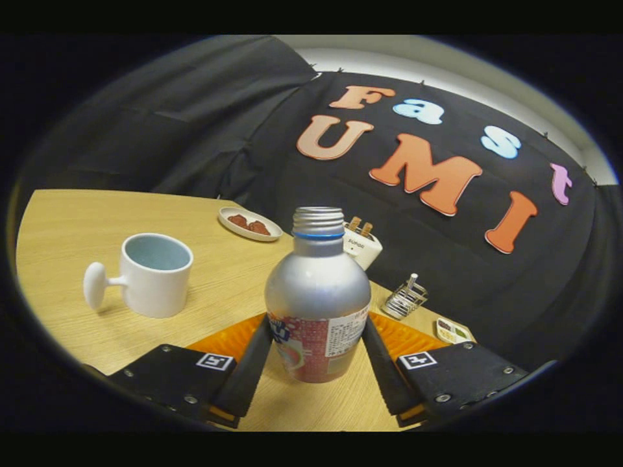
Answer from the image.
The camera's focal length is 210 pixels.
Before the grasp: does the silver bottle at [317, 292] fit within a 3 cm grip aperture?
No
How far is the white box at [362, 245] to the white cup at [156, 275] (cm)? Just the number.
41.4
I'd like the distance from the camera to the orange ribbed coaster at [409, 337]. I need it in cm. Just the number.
10.0
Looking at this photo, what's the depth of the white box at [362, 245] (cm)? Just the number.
47.4
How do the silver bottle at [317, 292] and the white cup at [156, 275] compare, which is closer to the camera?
silver bottle
